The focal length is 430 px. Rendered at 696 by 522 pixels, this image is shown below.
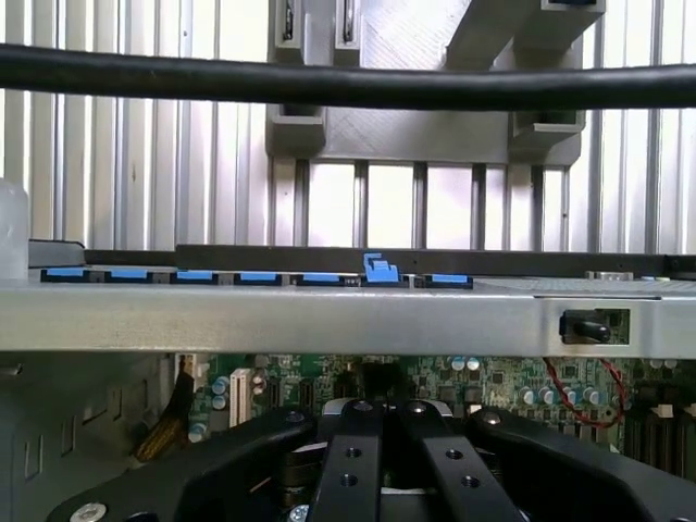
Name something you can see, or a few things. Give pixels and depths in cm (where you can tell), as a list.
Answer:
- black cable (326,85)
- case wall (326,317): 11.3 cm

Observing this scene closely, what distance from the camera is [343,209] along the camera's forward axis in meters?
0.28

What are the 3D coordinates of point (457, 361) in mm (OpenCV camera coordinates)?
(67, 58, 260)

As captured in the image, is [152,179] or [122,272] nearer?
[122,272]

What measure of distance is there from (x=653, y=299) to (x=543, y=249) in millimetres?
179

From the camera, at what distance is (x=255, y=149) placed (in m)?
0.28

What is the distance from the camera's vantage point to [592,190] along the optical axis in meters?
0.29

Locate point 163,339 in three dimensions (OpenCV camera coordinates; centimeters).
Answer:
(-4.8, 2.0, 11.3)

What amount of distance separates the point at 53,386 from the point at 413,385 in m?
0.19

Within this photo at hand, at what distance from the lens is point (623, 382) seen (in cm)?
26.9

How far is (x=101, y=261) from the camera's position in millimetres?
272

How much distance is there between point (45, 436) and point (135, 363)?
2.62 inches

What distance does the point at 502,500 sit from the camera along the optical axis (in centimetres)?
7.2

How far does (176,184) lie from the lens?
0.918 ft

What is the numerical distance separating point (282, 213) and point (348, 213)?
1.72 inches

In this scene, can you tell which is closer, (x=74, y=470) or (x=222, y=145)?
(x=74, y=470)

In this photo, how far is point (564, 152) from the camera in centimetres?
28.3

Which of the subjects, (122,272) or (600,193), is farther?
(600,193)
